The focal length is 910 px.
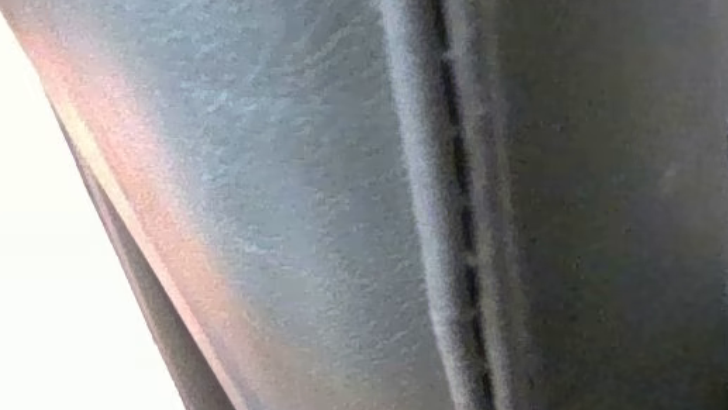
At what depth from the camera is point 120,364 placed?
0.931 meters

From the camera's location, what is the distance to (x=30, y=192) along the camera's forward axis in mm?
1139

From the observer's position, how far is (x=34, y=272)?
1.036 meters

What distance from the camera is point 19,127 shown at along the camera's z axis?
1234 mm

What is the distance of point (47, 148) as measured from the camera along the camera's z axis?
1.193 metres

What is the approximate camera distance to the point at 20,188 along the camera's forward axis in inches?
45.13
